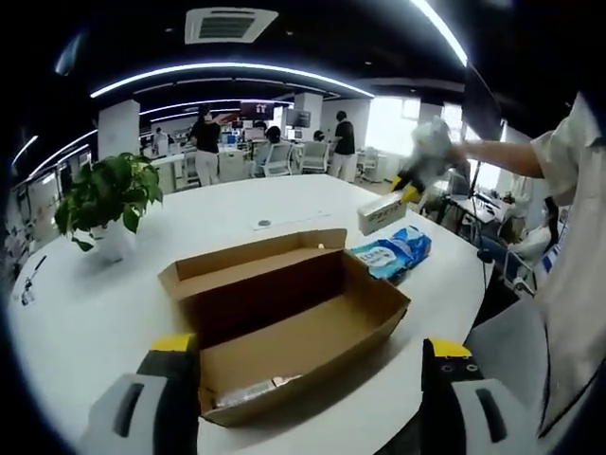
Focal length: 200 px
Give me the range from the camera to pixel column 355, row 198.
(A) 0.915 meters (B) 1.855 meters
(A)
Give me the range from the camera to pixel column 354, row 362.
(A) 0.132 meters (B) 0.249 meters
(B)
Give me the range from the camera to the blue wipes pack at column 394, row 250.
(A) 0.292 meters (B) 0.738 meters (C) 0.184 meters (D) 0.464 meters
(D)
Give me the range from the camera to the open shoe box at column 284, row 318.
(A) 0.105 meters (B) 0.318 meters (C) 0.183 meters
(B)
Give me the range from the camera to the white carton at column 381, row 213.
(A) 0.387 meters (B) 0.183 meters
(A)
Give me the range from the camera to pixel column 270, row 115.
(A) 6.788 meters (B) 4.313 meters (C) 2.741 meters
(C)
